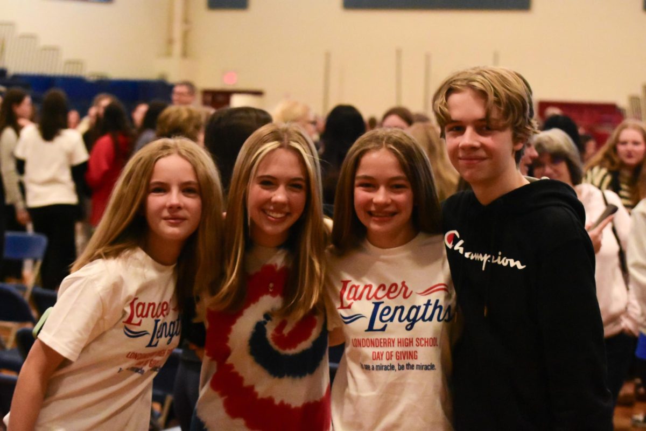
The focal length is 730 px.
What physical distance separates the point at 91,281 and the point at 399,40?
13138 mm

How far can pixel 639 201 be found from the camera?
169 inches

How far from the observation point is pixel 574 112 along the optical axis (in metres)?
13.7

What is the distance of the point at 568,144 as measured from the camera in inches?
130

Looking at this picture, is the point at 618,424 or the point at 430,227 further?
the point at 618,424

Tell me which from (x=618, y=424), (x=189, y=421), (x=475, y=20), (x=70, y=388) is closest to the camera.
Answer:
(x=70, y=388)

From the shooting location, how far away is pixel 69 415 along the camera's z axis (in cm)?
190

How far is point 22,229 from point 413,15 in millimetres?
9157

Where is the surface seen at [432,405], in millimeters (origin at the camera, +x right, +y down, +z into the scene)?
(283, 490, 1884)

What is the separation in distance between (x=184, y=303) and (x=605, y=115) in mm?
12781

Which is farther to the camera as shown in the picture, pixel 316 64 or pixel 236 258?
pixel 316 64

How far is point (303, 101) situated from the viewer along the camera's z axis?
14.8 meters

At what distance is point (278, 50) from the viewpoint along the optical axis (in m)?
14.8

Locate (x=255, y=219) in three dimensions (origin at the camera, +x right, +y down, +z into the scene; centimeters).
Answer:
(-19, 1, 205)

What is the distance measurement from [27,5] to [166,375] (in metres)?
13.2

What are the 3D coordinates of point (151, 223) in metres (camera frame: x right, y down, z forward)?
(-0.47, 0.02, 2.00)

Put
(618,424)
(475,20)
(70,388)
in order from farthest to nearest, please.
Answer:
(475,20) > (618,424) > (70,388)

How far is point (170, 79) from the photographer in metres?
15.0

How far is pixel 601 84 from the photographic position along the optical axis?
530 inches

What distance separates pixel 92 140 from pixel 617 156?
173 inches

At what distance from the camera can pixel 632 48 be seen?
43.5 feet

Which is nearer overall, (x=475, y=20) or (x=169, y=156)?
(x=169, y=156)

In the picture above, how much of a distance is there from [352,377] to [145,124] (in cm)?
365
